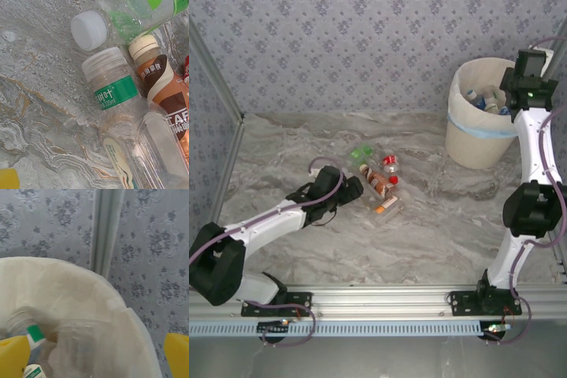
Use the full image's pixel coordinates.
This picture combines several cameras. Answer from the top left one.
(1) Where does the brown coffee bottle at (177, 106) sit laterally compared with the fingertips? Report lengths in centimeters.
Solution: right by 7.0 centimeters
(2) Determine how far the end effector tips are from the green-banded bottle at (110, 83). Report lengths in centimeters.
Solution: 8.5 centimeters
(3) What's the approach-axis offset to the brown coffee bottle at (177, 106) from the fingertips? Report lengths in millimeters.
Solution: 98 millimeters
